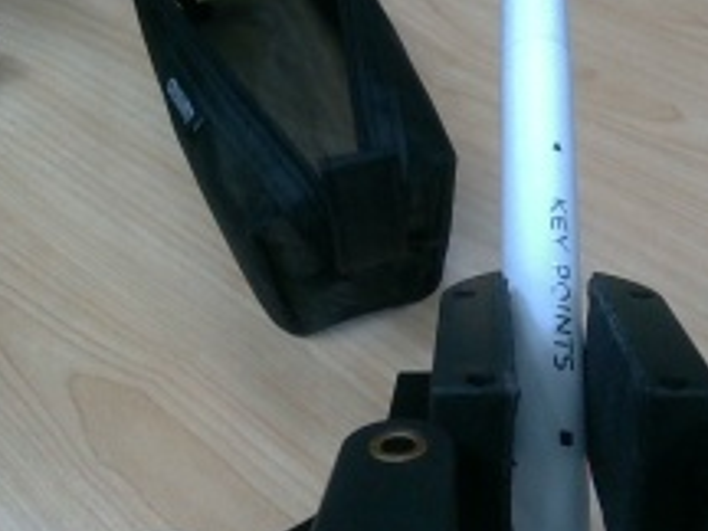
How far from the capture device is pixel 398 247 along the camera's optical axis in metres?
0.188

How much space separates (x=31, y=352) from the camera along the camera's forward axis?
249 mm

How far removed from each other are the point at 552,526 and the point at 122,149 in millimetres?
256

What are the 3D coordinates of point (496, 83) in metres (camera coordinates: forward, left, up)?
(0.301, -0.061, 0.077)

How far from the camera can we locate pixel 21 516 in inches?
8.47

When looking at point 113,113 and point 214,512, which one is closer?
point 214,512

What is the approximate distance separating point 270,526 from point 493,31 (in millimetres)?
232

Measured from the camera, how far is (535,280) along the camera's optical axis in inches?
4.01

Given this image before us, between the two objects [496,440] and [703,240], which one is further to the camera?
[703,240]

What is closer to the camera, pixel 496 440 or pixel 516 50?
pixel 496 440

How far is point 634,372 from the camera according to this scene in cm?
7.4

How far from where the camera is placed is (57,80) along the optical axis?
13.12 inches

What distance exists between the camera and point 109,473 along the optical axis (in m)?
0.219

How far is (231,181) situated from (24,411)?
0.102 meters

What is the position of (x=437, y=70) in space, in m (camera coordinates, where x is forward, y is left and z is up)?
(0.310, -0.037, 0.084)

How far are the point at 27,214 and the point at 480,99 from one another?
0.585 ft

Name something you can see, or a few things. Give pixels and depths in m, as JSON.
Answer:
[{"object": "white pen", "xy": [542, 172], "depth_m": 0.112}]

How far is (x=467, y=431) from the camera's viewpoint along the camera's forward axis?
7.5 centimetres
